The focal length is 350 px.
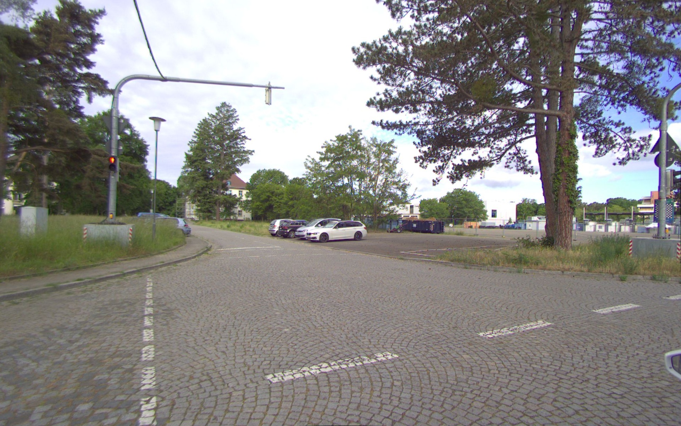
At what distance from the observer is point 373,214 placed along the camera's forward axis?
126ft

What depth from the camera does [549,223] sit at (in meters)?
16.5

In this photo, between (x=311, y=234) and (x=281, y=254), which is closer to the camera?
(x=281, y=254)

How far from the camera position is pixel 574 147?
1489 centimetres

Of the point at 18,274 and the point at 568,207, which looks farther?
the point at 568,207

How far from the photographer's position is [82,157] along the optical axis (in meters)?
24.4

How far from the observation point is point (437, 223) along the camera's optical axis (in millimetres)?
44642

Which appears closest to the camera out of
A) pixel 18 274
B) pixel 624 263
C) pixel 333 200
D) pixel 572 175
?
pixel 18 274

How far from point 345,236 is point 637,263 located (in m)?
17.8

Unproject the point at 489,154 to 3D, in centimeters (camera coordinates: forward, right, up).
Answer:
(1993, 837, 333)

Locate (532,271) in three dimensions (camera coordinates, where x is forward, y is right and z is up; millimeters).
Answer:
(10885, 5906, -1656)

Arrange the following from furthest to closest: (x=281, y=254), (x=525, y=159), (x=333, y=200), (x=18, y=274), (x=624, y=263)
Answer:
(x=333, y=200)
(x=525, y=159)
(x=281, y=254)
(x=624, y=263)
(x=18, y=274)

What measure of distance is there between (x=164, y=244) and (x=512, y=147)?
20.0 metres

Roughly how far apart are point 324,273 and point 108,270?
5645 millimetres

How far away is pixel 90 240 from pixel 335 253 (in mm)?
8513

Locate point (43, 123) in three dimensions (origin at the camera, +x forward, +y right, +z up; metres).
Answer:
(23.69, -20.31, 5.98)

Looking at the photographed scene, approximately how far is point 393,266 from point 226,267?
505cm

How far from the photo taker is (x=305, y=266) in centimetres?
1071

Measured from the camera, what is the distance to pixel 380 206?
35.7 m

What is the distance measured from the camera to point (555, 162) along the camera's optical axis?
49.8ft

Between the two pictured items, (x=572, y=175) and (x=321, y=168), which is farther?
(x=321, y=168)

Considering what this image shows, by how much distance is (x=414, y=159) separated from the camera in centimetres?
2111

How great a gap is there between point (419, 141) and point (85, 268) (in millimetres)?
15774
